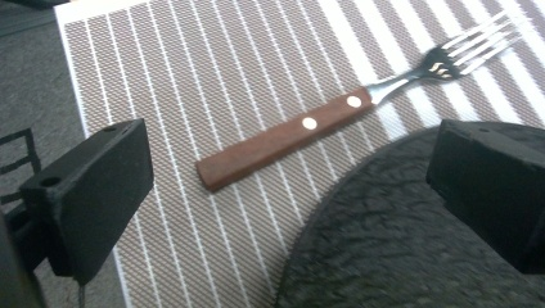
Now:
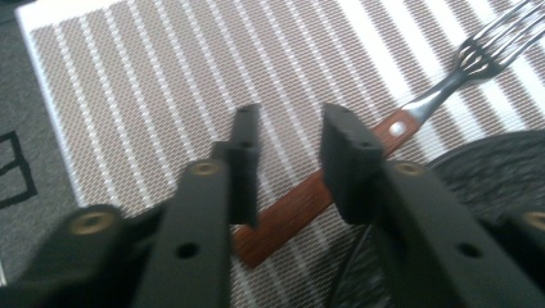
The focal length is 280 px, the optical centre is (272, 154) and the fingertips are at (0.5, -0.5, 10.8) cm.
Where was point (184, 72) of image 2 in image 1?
[188, 58]
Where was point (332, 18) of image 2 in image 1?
[315, 20]
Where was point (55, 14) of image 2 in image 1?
[86, 11]
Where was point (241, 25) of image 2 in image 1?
[237, 22]
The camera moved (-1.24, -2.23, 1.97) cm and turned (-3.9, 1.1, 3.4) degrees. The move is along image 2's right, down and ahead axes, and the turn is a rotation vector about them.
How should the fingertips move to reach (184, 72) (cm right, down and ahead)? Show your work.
Match in image 1: (188, 58)
Lens distortion: small
With the camera's turn undone = (188, 58) rotated by (3.9, -1.1, -3.4) degrees = (174, 41)
Parallax in y = 41 - 72 = -31 px
Pixels from centre = 41 - 154 = -113 px
Depth = (focal length * move down - pixels from centre * move ahead) / parallax = (280 * (-2.23) - (-113) * 1.97) / (-31) = (-624.4 - (-222.61)) / (-31) = -401.79 / (-31) = 13.0 cm
Right of the camera = (x - centre x) * depth / focal length = (184 - 272) * 13.0 / 280 = -4.1 cm
Down from the camera = (y - centre y) * depth / focal length = (72 - 154) * 13.0 / 280 = -3.8 cm
From the fingertips = (right, down, depth) - fingertips = (-4.1, -3.8, 13.0) - (0.5, -0.5, 10.8) = (-4.6, -3.3, 2.2) cm
If I closed now, would that point be between the fingertips? no
